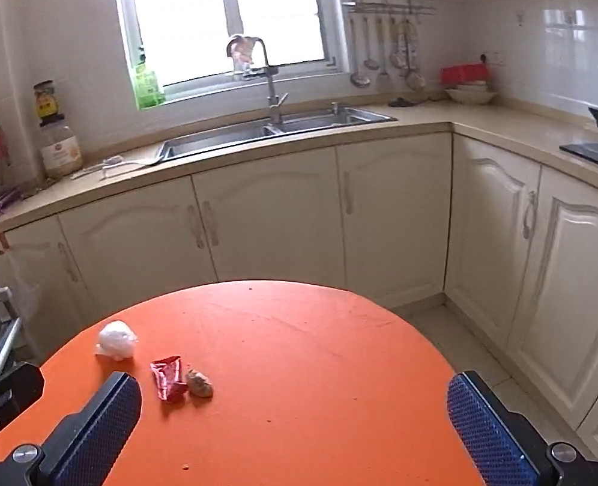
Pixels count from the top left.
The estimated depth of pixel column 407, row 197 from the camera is 122 centimetres.
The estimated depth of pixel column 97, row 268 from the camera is 103 centimetres.
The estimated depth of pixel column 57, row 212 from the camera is 93 centimetres.
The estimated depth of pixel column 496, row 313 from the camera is 115 centimetres.
